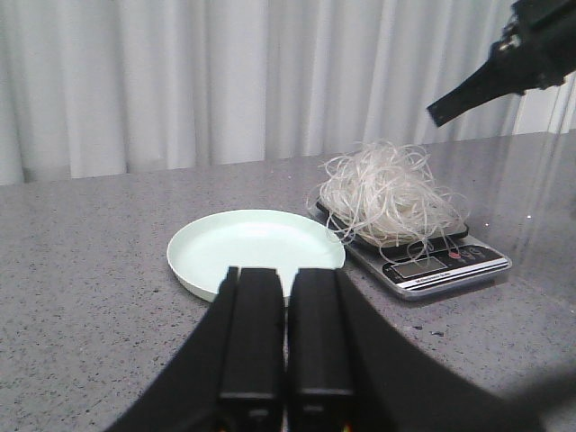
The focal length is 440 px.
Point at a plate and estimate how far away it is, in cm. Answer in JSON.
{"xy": [284, 242], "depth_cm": 51.1}
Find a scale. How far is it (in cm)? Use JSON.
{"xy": [453, 269], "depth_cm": 44.2}
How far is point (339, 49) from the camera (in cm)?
82.4
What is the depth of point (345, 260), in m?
0.487
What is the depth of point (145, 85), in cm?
70.1
